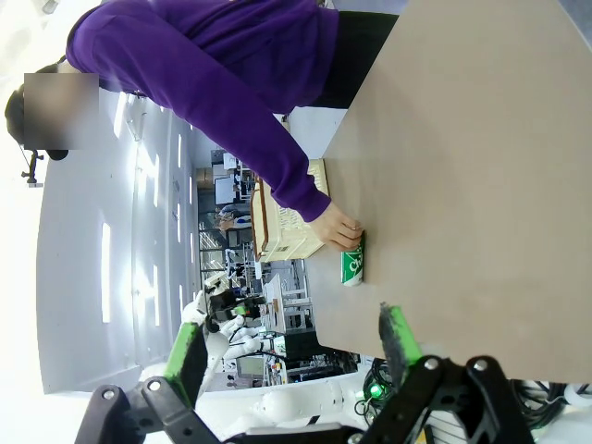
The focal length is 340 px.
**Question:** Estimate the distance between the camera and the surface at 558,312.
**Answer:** 260 mm.

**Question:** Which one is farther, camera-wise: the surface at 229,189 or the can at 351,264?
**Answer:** The surface at 229,189.

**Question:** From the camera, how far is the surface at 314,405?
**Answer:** 957 mm.

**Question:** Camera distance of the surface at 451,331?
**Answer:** 452 mm.

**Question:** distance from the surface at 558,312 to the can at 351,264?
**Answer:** 530 mm.

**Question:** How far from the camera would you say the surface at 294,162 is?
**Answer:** 645 mm.

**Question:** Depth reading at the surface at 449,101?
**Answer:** 417 mm.

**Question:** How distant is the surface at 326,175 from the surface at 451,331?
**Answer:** 653 mm.

